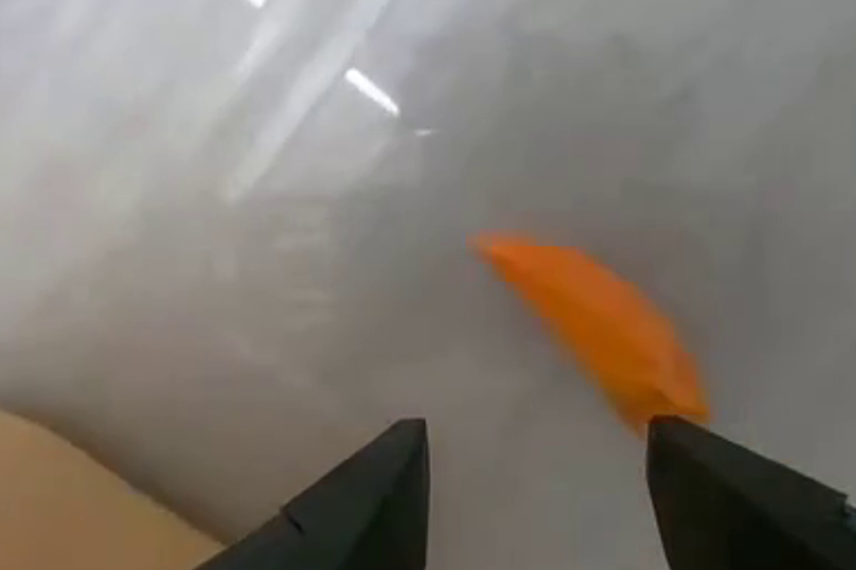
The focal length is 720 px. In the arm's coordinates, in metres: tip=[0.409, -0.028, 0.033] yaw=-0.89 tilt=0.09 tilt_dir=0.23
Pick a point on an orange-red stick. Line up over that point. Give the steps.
Orange-red stick: at (597, 327)
Going straight down, the gripper lands at: (512, 383)
Offset right in the picture ≈ 0.014 m
Offset up in the picture ≈ 0.014 m
Picture right, in the arm's axes = (cos(yaw), sin(yaw)) = (cos(-0.89), sin(-0.89)) = (0.629, -0.777)
Picture up, in the arm's axes = (-sin(yaw), cos(yaw)) = (0.777, 0.629)
Move = offset right × picture right + offset up × picture up = 0.014 × (0.629, -0.777) + 0.014 × (0.777, 0.629) = (0.020, -0.002) m
New position = tip + move = (0.409, -0.028) + (0.020, -0.002) = (0.429, -0.030) m
Length of the move = √(0.020² + (-0.002)²) = 0.02010 m
Lined up before moving (within 0.02 m)? 0.02010 ≥ 0.02, so no
